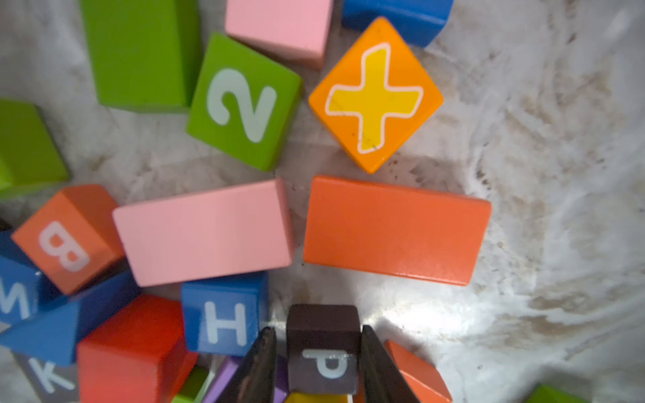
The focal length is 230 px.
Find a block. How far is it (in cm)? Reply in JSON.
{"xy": [379, 228], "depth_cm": 7.6}
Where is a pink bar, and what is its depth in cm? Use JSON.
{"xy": [216, 232], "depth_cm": 7.8}
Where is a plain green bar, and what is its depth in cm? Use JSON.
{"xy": [144, 39], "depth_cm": 6.7}
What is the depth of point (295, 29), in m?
0.064
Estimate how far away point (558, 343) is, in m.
0.100
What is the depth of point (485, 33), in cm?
7.6
